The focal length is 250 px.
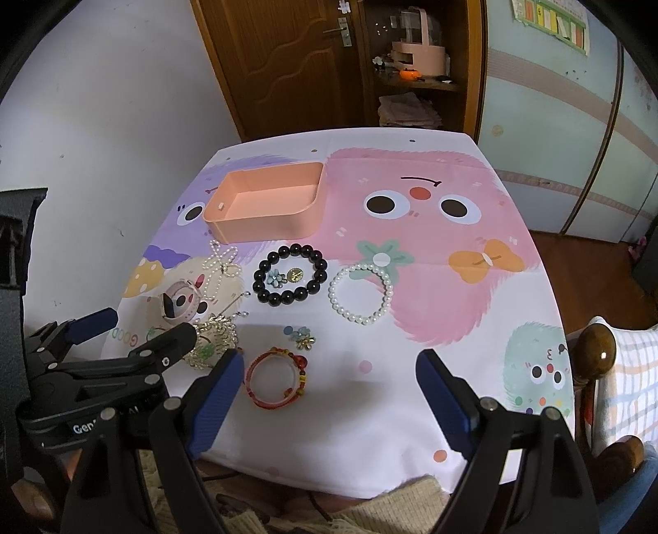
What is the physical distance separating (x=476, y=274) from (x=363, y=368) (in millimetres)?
174

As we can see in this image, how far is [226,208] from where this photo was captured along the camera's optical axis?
1.290ft

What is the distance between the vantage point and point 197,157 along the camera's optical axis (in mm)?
1078

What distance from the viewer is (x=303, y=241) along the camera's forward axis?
33.2 centimetres

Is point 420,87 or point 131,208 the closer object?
point 420,87

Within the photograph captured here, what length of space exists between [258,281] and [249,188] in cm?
21.5

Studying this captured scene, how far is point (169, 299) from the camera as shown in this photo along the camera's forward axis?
0.993ft

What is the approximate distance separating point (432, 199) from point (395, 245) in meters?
0.115

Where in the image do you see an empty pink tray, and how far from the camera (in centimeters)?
[262,224], 31.5 centimeters

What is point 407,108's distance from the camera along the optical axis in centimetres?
98.2

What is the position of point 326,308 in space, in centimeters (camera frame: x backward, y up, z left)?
(-27.0, -2.8, 0.3)

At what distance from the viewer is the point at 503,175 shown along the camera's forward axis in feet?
2.740

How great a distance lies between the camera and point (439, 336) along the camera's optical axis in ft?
0.763

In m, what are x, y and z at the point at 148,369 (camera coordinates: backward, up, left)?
(-0.092, -0.041, 0.086)

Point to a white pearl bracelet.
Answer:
(362,293)

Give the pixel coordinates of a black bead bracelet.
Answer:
[290, 272]

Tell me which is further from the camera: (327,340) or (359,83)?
(359,83)

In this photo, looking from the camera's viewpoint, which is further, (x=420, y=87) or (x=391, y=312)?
(x=420, y=87)

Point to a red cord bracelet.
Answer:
(278, 378)

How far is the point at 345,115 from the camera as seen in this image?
129.2 centimetres

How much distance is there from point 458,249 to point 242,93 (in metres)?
1.609

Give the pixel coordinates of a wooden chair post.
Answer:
(596,348)
